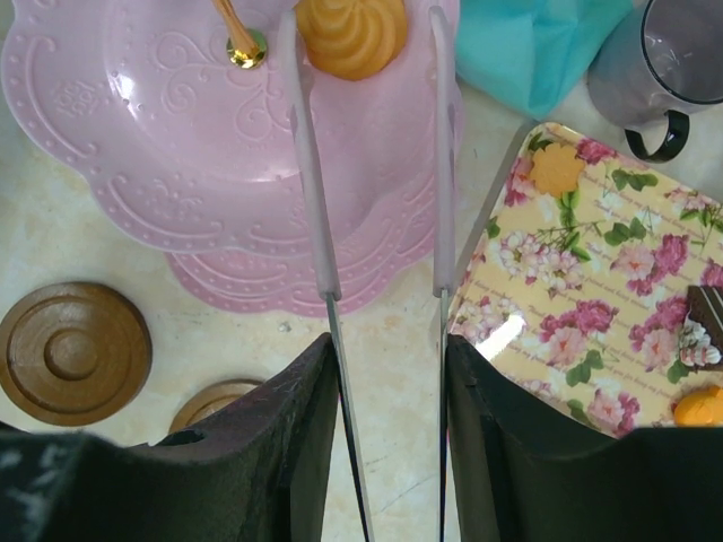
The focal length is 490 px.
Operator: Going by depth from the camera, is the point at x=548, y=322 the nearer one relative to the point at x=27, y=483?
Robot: no
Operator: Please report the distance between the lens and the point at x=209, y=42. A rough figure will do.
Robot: 0.18 m
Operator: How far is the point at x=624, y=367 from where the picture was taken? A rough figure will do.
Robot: 0.39 m
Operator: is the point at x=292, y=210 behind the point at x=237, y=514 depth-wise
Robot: yes
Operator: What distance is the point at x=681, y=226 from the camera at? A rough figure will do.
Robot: 0.39 m
